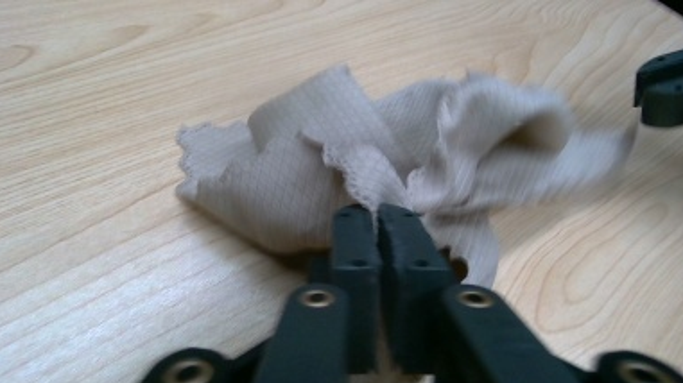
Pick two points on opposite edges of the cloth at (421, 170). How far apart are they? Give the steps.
True size ≈ 17.7 cm
Endpoints: (181, 131), (561, 193)
Apparent size = √((561 - 181)² + (193 - 131)²) = 385 px
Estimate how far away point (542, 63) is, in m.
0.266
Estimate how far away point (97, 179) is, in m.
0.145
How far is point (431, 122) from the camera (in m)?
0.146
